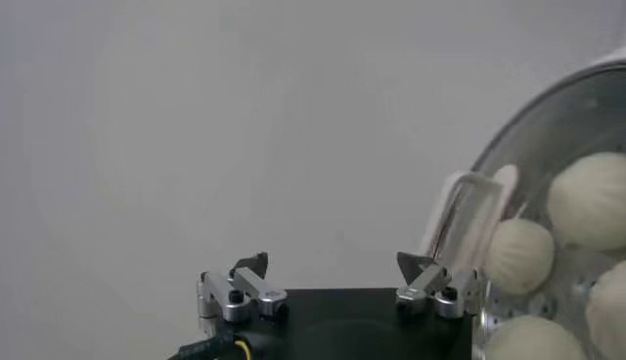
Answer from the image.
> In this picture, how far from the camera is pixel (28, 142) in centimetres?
60.8
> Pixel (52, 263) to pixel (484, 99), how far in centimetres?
85.3
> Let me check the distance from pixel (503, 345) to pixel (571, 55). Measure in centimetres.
62.8
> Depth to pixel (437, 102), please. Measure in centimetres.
58.0
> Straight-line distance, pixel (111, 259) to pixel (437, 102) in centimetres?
66.1
